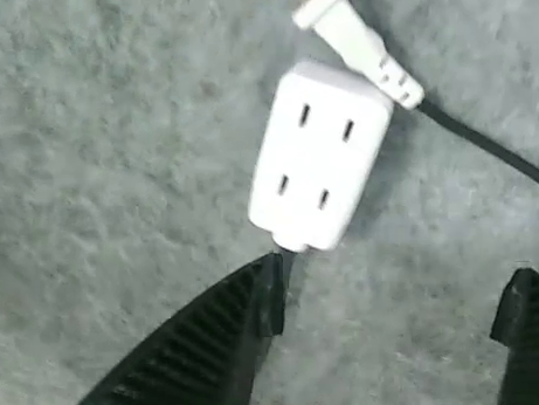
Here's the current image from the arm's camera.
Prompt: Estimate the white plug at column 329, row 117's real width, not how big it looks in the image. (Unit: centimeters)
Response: 3.1 cm

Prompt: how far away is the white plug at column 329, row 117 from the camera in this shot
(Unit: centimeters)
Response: 14.2 cm

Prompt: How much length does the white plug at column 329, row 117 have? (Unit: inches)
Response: 2.2 in

